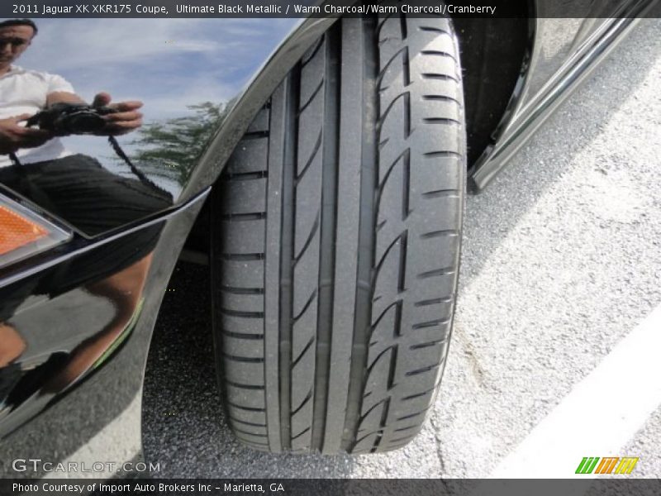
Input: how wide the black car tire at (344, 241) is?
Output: My estimate is 268 millimeters.
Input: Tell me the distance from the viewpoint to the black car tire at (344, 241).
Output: Roughly 1086 millimeters.
